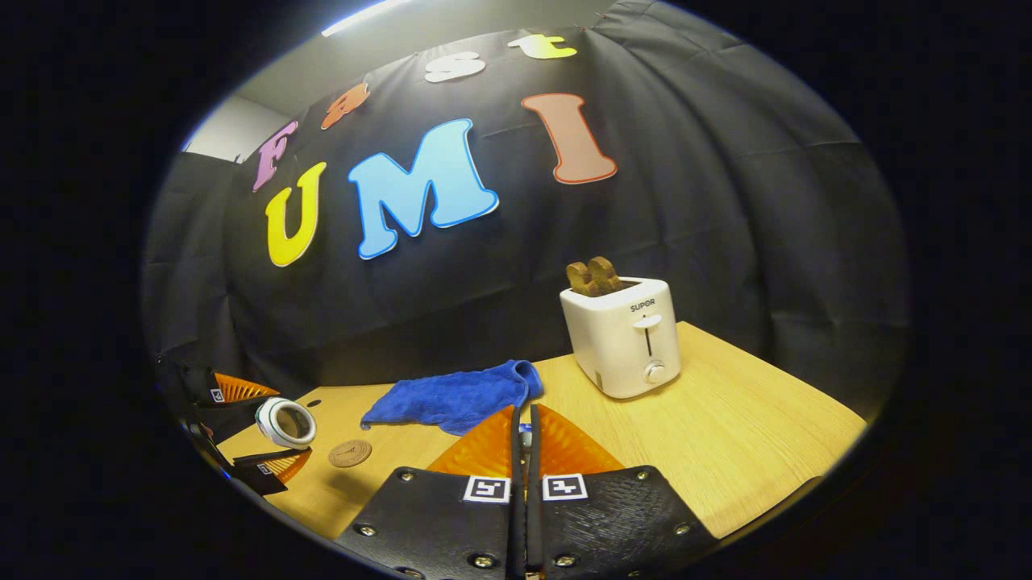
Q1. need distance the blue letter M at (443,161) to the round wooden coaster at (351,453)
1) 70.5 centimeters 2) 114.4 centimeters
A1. 1

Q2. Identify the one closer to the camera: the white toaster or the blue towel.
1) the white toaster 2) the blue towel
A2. 1

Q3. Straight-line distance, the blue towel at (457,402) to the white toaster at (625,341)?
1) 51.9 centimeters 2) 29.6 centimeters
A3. 2

